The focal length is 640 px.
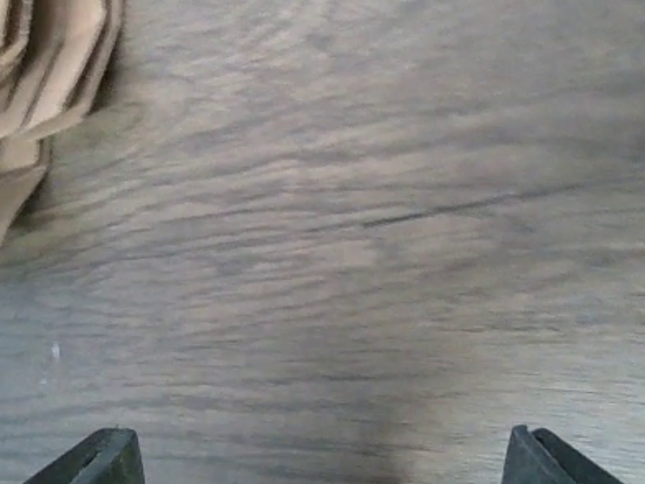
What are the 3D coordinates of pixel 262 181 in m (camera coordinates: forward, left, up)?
(0.260, 0.024, 0.024)

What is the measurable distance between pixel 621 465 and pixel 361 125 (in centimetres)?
13.7

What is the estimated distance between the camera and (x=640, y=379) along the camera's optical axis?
0.573ft

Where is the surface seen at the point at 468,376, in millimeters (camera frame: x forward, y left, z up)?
(202, -45, -42)

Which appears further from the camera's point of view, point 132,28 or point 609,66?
point 132,28

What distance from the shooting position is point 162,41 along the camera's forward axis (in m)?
0.307

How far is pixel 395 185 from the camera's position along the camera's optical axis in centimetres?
22.4

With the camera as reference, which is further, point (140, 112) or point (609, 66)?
point (140, 112)

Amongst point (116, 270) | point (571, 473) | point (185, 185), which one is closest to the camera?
point (571, 473)

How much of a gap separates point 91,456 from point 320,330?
15.7 cm

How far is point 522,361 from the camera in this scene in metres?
0.193

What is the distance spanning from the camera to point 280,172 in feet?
0.836

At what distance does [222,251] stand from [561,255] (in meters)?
0.136

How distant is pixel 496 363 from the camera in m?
0.197

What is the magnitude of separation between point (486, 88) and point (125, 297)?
18.7 centimetres

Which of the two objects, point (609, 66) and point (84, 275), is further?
point (84, 275)

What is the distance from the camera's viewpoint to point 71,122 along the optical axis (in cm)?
30.7

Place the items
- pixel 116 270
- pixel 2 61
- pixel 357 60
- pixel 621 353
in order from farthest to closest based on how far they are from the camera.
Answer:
pixel 2 61 > pixel 116 270 > pixel 357 60 > pixel 621 353

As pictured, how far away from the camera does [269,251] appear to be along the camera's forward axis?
0.253m

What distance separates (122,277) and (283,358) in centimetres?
10.3

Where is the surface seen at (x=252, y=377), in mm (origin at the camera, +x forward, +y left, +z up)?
(251, 27, -53)

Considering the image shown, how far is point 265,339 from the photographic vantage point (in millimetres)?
249

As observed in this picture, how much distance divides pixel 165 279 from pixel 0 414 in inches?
5.74
